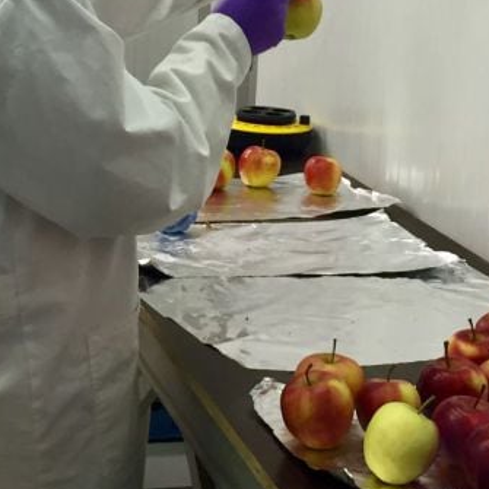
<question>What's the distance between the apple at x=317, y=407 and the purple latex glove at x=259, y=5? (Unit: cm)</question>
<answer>Around 51.0 cm, point to point.</answer>
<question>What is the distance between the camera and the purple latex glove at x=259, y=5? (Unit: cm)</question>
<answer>Roughly 191.2 cm.</answer>
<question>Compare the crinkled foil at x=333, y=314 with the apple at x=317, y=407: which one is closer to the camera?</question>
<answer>The apple, by the look of it.</answer>
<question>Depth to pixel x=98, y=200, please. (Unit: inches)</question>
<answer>Close to 66.9 in.</answer>
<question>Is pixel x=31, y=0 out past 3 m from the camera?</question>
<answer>no</answer>
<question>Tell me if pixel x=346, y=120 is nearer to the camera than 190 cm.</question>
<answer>no</answer>
